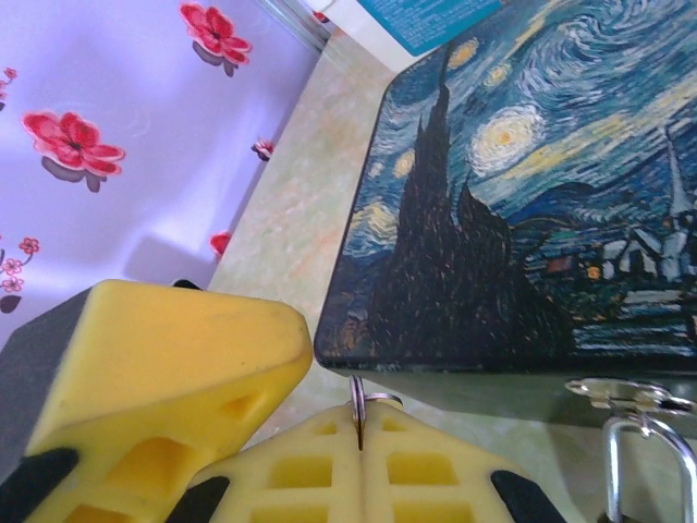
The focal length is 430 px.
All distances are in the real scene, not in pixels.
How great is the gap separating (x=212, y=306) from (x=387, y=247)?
120mm

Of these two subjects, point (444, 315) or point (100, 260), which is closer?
point (444, 315)

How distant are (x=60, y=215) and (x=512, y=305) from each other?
0.613 m

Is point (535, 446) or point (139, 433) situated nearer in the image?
point (139, 433)

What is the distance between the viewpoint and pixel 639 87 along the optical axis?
0.127m

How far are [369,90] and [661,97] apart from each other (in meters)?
0.399

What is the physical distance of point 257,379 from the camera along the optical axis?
6.3 centimetres

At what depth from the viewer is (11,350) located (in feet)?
0.260

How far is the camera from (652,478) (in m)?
0.152

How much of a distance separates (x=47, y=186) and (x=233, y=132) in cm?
27.5

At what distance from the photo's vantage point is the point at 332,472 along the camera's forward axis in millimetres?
66

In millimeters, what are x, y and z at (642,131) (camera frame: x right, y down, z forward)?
(83, -38, 120)

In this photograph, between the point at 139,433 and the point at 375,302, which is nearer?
the point at 139,433

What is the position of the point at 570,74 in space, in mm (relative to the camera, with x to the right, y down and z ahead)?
(78, -67, 150)

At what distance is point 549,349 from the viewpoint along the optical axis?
0.113m

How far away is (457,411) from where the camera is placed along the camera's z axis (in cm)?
21.6

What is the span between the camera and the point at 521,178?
146 millimetres
